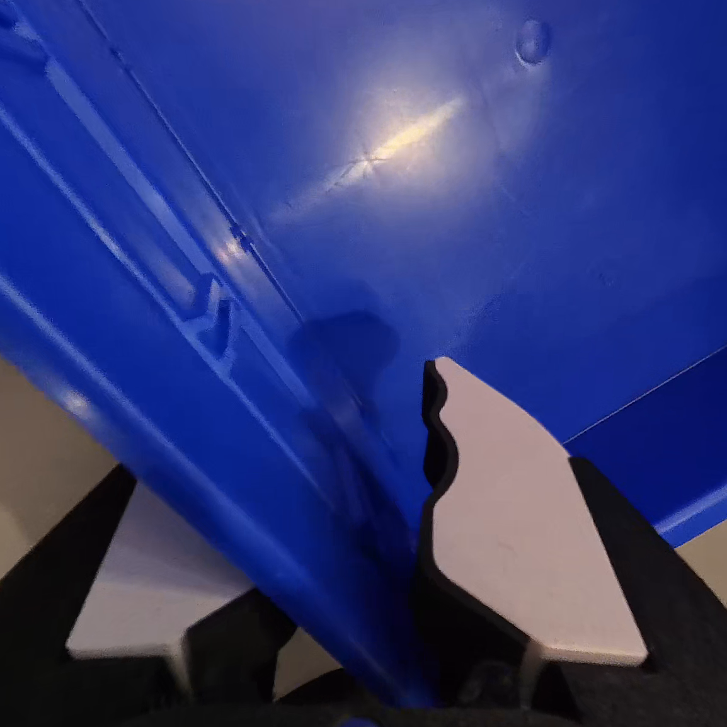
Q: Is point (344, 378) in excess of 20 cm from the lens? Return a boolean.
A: false
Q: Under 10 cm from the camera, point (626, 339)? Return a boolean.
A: false
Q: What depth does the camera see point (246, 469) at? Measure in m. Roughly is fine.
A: 0.07 m
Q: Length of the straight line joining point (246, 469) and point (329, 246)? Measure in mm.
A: 93 mm
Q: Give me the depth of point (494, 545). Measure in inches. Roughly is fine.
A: 3 in
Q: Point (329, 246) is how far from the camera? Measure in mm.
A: 149 mm
